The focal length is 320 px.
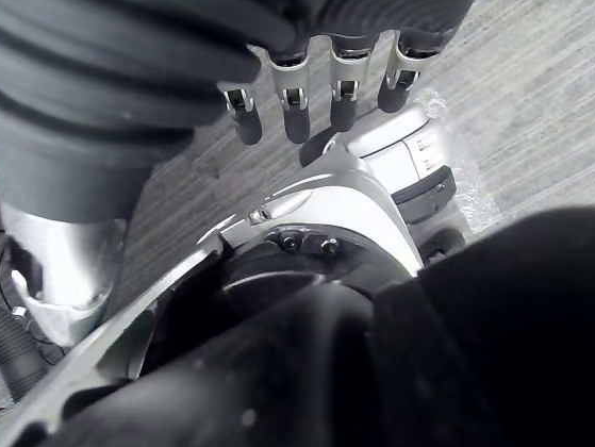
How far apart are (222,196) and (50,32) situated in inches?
25.34

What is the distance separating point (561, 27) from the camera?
586 mm

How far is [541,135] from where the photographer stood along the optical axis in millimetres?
621

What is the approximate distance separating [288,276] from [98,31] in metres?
0.084

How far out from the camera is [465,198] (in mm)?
646

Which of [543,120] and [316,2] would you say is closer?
[316,2]

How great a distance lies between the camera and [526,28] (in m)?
0.592

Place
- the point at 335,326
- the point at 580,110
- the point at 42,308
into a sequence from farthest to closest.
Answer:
1. the point at 580,110
2. the point at 42,308
3. the point at 335,326

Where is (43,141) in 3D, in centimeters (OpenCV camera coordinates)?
(-7.2, -2.3, 9.0)

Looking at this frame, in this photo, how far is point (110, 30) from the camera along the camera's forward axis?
0.246ft

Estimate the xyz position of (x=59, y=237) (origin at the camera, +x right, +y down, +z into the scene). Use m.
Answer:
(-0.096, 0.006, 0.126)

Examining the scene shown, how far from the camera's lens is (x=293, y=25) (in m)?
0.104

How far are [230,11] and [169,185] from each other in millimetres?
690

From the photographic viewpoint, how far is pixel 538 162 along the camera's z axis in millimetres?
629

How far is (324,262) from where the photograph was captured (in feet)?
0.387

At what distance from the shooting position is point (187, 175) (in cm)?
70.7

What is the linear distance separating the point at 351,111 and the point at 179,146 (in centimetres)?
13.9

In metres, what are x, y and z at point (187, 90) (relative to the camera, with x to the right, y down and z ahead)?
(-0.032, -0.039, 0.097)

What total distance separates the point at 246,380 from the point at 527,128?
2.431 feet

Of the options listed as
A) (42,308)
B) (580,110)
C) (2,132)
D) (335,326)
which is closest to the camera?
(335,326)

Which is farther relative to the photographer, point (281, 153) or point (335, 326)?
point (281, 153)

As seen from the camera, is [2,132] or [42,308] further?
[42,308]

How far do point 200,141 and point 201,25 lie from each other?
64.3 cm
